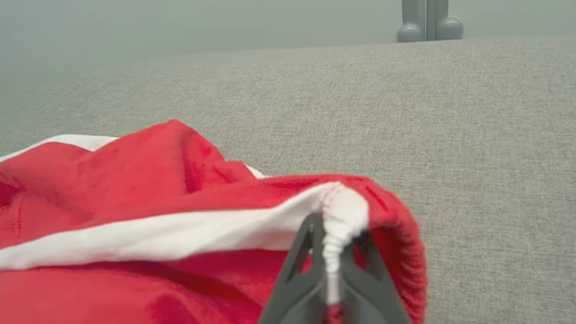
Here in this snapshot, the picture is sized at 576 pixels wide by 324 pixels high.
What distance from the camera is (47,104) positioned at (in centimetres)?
39.3

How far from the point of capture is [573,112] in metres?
0.209

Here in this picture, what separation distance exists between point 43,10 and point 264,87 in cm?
69.9

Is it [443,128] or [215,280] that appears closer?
[215,280]

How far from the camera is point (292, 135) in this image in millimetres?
250

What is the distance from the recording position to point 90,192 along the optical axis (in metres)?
0.211

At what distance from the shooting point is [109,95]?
0.369 meters

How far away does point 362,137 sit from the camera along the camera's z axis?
0.232 m

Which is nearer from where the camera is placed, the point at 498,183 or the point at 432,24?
the point at 498,183

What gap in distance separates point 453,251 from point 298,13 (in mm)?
577

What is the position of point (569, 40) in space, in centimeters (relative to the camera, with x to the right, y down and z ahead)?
(20.9, -9.1, 27.9)

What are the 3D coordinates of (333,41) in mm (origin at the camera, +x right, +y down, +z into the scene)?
(80, -203, 675)

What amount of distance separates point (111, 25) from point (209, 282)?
77.4cm

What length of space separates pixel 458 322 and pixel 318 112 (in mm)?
164

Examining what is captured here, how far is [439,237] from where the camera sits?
168mm

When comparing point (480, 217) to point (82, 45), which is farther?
point (82, 45)

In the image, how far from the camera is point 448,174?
0.194m

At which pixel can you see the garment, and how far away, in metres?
(89, 288), 0.129 metres
